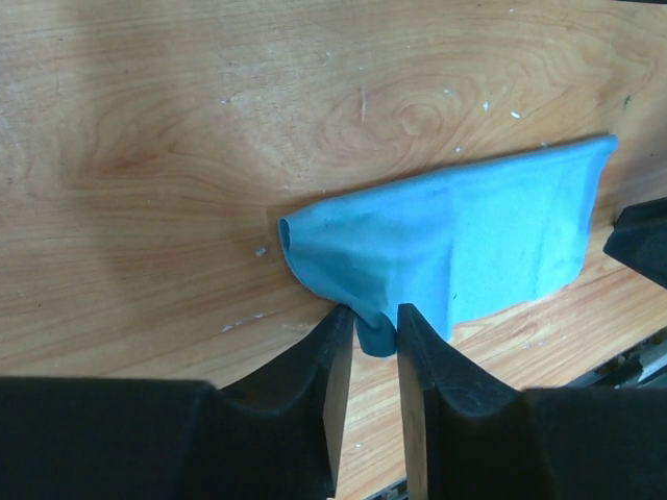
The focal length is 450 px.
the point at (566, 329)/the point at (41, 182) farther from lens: point at (566, 329)
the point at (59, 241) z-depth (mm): 109
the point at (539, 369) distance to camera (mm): 223
